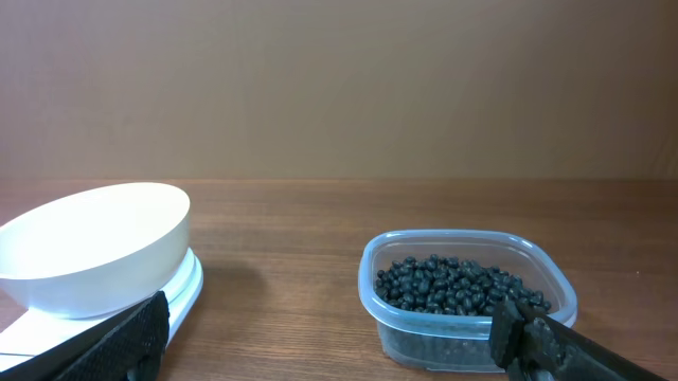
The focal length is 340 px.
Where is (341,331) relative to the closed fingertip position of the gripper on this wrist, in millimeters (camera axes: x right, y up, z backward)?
(6, -98, -227)

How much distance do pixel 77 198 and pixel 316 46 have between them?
0.382 m

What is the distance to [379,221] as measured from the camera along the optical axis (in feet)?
1.629

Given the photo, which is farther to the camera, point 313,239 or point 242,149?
point 242,149

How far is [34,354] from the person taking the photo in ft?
0.930

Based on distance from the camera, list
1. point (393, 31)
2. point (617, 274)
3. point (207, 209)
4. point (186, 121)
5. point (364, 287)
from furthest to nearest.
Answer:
1. point (186, 121)
2. point (207, 209)
3. point (393, 31)
4. point (617, 274)
5. point (364, 287)

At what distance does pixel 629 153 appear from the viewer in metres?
0.563

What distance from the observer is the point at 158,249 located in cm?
29.1

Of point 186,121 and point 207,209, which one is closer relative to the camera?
point 207,209

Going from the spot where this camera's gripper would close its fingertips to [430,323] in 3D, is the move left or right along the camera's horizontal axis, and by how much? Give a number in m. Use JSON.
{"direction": "right", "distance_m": 0.066}

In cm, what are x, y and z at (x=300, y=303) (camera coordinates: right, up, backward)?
(-3.6, -11.8, -35.6)

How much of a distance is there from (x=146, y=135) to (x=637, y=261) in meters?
0.763

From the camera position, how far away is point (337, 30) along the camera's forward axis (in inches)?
20.64

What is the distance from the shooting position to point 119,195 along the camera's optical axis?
15.27 inches

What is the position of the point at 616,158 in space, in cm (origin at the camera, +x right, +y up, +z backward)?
(46.9, 5.3, -56.8)

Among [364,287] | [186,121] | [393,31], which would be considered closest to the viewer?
[364,287]

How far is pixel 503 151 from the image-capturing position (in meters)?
0.582

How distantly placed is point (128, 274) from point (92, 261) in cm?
12.5

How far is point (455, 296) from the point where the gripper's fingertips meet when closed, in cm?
21.6

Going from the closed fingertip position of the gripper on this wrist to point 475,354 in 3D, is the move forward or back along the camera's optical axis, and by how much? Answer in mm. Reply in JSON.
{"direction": "forward", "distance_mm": 159}

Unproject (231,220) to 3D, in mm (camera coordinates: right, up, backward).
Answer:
(-155, -46, -514)

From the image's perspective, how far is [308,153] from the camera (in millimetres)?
620

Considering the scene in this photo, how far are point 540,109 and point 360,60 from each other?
0.980 feet

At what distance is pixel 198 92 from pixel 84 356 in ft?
1.947

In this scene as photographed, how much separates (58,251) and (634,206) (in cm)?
74.3

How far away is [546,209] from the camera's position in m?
0.507

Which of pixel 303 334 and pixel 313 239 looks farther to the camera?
pixel 313 239
